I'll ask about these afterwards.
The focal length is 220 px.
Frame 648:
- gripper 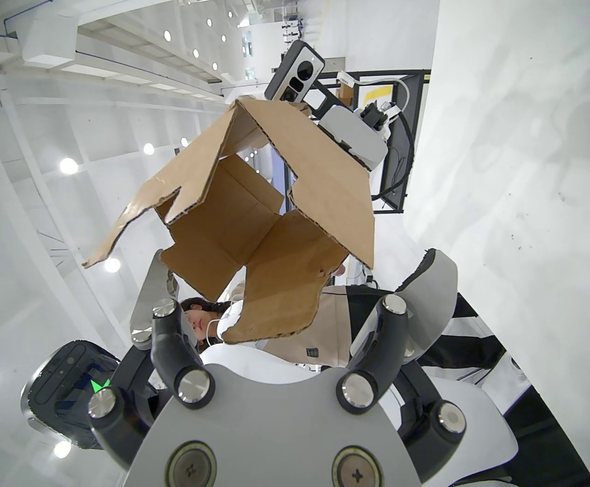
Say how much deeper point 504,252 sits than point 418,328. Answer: 24.6 cm
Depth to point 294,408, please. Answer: 5.6 cm
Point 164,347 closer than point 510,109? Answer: yes
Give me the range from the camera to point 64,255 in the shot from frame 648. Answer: 269.1 cm
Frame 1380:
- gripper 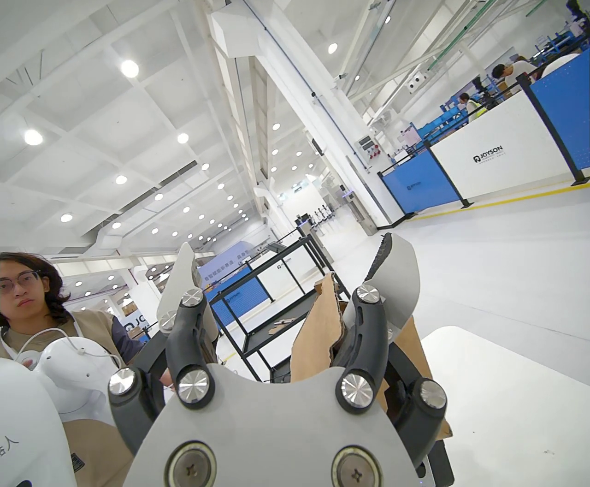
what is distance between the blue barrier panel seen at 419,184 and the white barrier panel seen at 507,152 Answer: 138.3 cm
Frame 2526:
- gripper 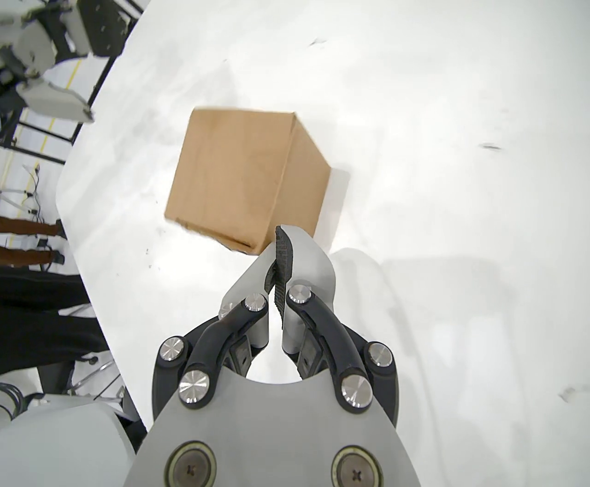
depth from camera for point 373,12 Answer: 17.7 cm
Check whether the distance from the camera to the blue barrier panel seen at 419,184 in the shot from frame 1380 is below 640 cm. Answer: yes
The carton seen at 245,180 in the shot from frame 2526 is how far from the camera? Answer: 13.0 cm
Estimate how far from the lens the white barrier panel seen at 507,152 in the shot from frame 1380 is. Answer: 217.7 cm
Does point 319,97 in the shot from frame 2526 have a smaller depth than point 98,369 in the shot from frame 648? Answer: yes
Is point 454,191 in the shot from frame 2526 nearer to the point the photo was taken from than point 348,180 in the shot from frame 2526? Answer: yes
